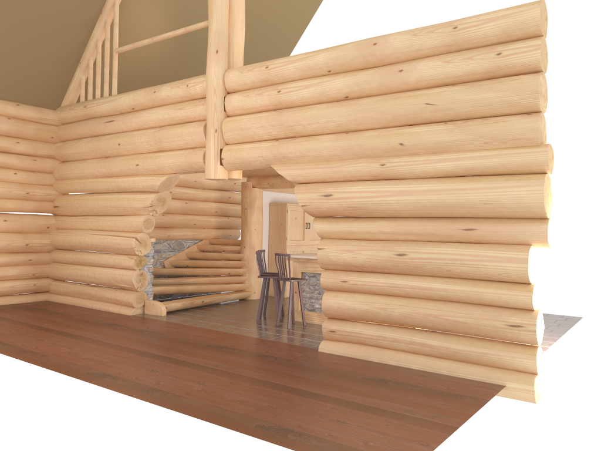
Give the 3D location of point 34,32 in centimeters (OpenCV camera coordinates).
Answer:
(-543, -393, 1062)

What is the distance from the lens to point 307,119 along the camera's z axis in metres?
7.85

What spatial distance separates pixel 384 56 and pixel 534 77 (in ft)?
6.69

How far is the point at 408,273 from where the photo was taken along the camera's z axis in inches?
273

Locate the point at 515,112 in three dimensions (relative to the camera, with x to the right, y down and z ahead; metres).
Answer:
(2.57, -1.35, 6.24)

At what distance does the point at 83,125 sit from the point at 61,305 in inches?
156

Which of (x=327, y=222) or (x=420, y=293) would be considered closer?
(x=420, y=293)

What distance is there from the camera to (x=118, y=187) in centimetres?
1063

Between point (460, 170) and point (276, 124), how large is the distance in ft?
10.00

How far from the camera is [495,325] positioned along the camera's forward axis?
615 centimetres

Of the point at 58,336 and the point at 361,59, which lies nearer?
the point at 361,59

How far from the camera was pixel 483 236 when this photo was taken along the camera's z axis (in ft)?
20.9

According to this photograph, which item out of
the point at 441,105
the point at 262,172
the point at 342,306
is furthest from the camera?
the point at 262,172

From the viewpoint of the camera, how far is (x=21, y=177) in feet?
37.6

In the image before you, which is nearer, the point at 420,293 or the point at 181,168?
the point at 420,293

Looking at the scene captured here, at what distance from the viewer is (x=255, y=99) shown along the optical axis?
854 cm

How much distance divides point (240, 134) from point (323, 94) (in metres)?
1.67

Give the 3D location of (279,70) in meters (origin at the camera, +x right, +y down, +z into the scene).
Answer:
(-0.34, -2.45, 8.23)

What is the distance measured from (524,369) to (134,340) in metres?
5.53

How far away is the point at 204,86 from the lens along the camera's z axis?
9206 mm

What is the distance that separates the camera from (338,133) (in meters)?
7.72

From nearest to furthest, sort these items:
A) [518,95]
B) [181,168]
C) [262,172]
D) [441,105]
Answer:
[518,95], [441,105], [181,168], [262,172]

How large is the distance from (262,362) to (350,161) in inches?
120
